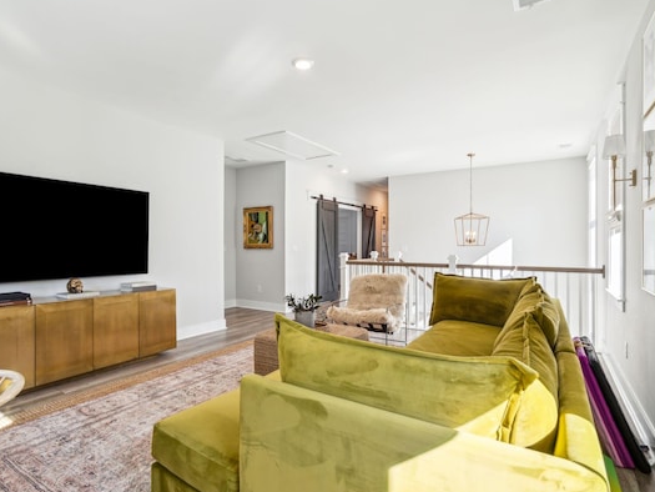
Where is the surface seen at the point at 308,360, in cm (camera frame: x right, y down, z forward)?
(-6, 36, 118)

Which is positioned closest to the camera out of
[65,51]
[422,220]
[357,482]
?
[357,482]

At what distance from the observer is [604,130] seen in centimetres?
429

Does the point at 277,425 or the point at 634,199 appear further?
the point at 634,199

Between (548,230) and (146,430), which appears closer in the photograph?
(146,430)

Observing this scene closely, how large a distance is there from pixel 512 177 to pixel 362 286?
4.22 metres

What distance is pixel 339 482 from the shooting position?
3.40 feet

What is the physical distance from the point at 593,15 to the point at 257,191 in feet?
16.6

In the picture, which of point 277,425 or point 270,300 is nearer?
point 277,425

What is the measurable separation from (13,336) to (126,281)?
1.27 meters

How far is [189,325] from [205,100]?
2.63m

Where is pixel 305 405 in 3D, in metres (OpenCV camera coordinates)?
(-0.07, 0.47, 1.10)

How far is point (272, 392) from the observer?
1164mm

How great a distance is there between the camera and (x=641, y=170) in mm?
2450

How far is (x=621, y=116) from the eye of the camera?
3143 mm

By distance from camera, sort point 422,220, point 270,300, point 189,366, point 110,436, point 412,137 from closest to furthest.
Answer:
point 110,436 → point 189,366 → point 412,137 → point 270,300 → point 422,220

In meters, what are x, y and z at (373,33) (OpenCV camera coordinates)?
(0.30, -1.43, 2.56)

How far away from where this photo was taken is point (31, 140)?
3.10 meters

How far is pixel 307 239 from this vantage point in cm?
694

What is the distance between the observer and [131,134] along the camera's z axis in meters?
3.89

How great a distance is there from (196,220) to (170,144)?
95 centimetres

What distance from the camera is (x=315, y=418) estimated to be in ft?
3.53

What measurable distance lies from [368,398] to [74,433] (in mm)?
2100
